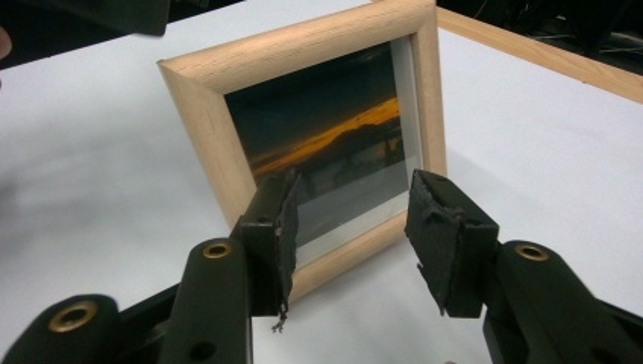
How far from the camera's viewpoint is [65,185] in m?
0.235

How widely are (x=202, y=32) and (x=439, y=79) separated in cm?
33.7

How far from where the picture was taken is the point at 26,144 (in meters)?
0.266

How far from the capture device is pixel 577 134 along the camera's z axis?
0.255m

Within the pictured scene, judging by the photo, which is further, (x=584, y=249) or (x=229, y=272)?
(x=584, y=249)

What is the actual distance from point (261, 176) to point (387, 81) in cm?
7.4

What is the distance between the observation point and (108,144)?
264 mm

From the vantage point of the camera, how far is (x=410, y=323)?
0.540 ft

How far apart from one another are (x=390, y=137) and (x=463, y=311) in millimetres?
104

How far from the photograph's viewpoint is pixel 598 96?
0.287 metres

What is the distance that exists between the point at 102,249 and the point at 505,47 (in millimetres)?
449

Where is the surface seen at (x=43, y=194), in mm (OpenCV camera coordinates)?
(-195, 9, 229)

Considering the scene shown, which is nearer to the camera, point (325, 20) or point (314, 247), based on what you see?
point (325, 20)

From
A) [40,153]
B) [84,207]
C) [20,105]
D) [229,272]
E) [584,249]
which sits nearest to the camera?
[229,272]

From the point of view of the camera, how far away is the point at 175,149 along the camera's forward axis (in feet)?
0.843

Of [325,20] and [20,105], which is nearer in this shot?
[325,20]

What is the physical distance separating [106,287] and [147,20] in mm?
150

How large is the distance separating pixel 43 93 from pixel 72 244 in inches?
8.12

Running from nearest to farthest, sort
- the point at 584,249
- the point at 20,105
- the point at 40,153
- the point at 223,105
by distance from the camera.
the point at 223,105 < the point at 584,249 < the point at 40,153 < the point at 20,105

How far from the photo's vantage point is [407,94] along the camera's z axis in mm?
161

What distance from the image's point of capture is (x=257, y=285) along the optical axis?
71 mm

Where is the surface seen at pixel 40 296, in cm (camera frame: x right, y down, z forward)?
(-15.4, 6.3, 18.0)

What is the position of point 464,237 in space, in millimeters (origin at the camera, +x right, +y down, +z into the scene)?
(31, 12, 71)
